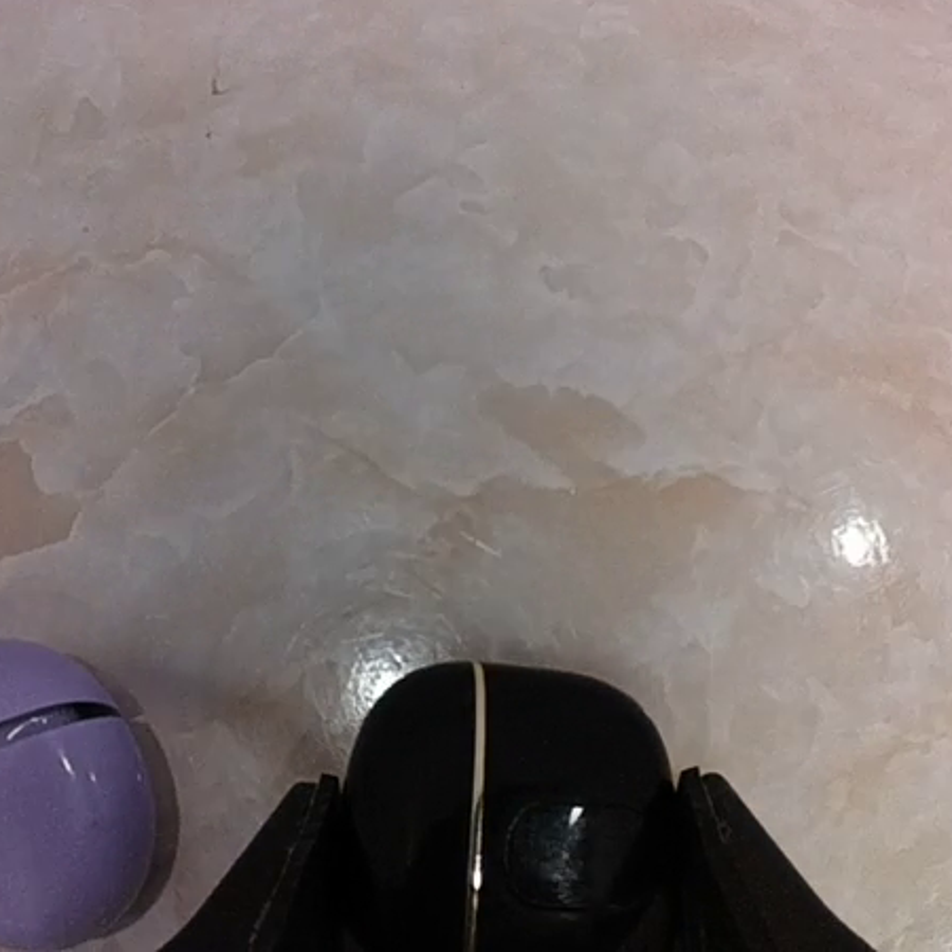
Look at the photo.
The lilac case seen at (20, 802) is at a depth of 8.4 centimeters.
